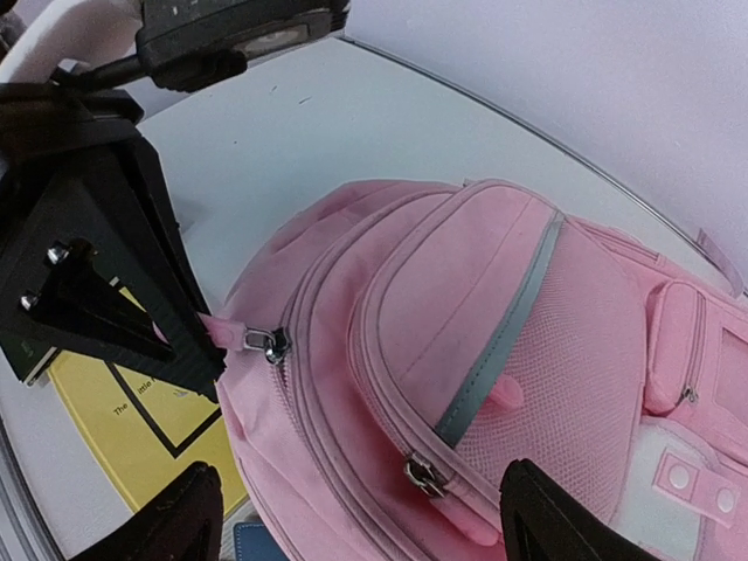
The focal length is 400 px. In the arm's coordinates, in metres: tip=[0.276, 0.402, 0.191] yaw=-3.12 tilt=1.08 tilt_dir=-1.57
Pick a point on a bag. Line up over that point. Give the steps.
Bag: at (445, 333)
Spot straight below the gripper: (369, 491)
Error right in the image ≈ 0.029 m
Error up in the image ≈ 0.057 m
Image right, in the arm's axes = (cos(yaw), sin(yaw)) = (cos(-3.12), sin(-3.12)) = (-1.000, -0.022)
Image up, in the arm's axes = (-sin(yaw), cos(yaw)) = (0.022, -1.000)
Move = error right × image right + error up × image up = 0.029 × (-1.000, -0.022) + 0.057 × (0.022, -1.000) = (-0.028, -0.058) m
Goal = tip + move = (0.276, 0.402) + (-0.028, -0.058) = (0.248, 0.344) m
Distance to move = √((-0.028)² + (-0.058)²) = 0.064 m
Lined up before the move (within 0.02 m)? 0.064 ≥ 0.02, so no
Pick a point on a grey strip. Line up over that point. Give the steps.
Grey strip: at (473, 392)
Spot straight below the gripper: (369, 491)
Error right in the image ≈ 0.038 m
Error up in the image ≈ 0.034 m
Image right, in the arm's axes = (cos(yaw), sin(yaw)) = (cos(-3.12), sin(-3.12)) = (-1.000, -0.022)
Image up, in the arm's axes = (-sin(yaw), cos(yaw)) = (0.022, -1.000)
Move = error right × image right + error up × image up = 0.038 × (-1.000, -0.022) + 0.034 × (0.022, -1.000) = (-0.037, -0.035) m
Goal = tip + move = (0.276, 0.402) + (-0.037, -0.035) = (0.239, 0.367) m
Distance to move = √((-0.037)² + (-0.035)²) = 0.051 m
Lined up before the move (within 0.02 m)? 0.051 ≥ 0.02, so no
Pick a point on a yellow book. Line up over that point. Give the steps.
Yellow book: at (144, 427)
Spot straight below the gripper: (369, 491)
Error right in the image ≈ -0.162 m
Error up in the image ≈ 0.049 m
Image right, in the arm's axes = (cos(yaw), sin(yaw)) = (cos(-3.12), sin(-3.12)) = (-1.000, -0.022)
Image up, in the arm's axes = (-sin(yaw), cos(yaw)) = (0.022, -1.000)
Move = error right × image right + error up × image up = -0.162 × (-1.000, -0.022) + 0.049 × (0.022, -1.000) = (0.163, -0.045) m
Goal = tip + move = (0.276, 0.402) + (0.163, -0.045) = (0.439, 0.357) m
Distance to move = √(0.163² + (-0.045)²) = 0.169 m
Lined up before the move (within 0.02 m)? 0.169 ≥ 0.02, so no
